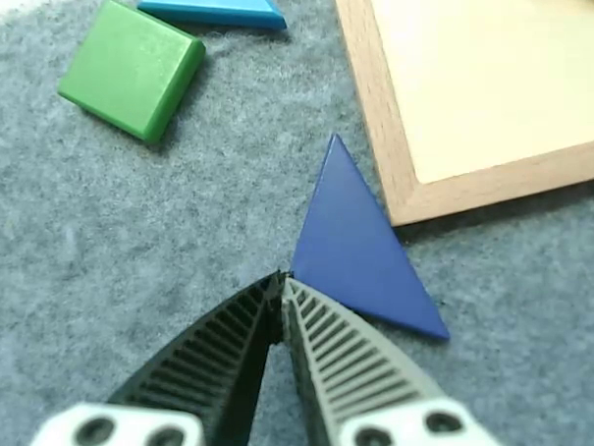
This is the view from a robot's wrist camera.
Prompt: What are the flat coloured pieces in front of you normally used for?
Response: They are normally used for making patterns or solving shape puzzles.

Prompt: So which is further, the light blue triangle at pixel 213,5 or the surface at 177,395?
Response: the light blue triangle at pixel 213,5

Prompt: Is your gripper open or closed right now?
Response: The gripper looks closed, with its fingertips together.

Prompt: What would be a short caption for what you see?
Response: Gripper over colourful shape blocks

